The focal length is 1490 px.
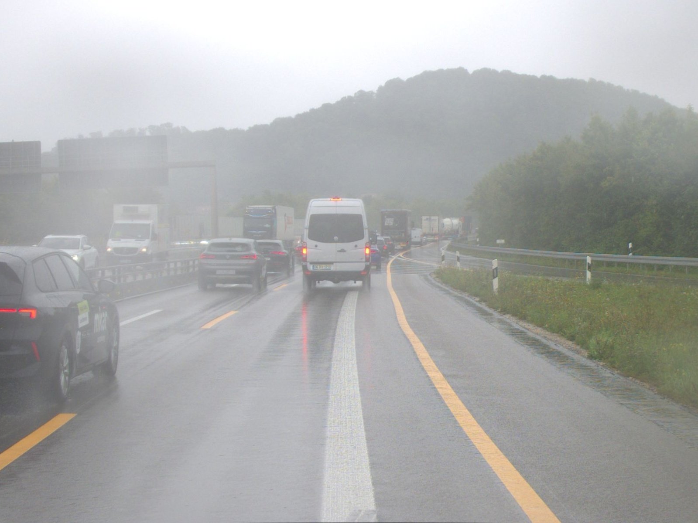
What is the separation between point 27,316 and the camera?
12.4m

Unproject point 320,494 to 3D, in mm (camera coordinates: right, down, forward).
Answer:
(-168, 1366, 8799)

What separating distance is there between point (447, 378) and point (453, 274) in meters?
39.6

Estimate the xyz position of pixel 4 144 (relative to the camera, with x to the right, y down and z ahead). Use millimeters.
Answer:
(-2828, -953, 12286)

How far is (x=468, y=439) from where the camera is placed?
11.8 metres

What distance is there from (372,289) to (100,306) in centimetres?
2943

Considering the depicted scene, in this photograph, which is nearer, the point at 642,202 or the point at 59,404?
the point at 59,404

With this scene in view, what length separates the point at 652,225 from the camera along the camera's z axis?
75388 millimetres

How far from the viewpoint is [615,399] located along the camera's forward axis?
14000 millimetres

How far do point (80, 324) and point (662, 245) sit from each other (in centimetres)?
6309

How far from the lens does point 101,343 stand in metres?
12.4

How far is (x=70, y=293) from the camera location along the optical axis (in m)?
12.6

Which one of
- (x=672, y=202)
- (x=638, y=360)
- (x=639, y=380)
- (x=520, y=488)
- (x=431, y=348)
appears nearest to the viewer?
(x=520, y=488)

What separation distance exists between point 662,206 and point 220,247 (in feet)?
130

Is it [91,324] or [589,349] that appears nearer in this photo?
[91,324]

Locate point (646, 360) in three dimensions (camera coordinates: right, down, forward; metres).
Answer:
(3.47, 1.14, 17.40)

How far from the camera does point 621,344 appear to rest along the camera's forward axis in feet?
63.8

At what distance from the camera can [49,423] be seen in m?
12.2

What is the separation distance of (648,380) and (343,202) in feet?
85.1

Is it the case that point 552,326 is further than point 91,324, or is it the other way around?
point 552,326

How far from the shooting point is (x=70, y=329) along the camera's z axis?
12433mm

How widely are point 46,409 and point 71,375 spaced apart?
433mm

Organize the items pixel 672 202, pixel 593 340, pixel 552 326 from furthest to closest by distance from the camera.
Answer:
pixel 672 202 > pixel 552 326 > pixel 593 340
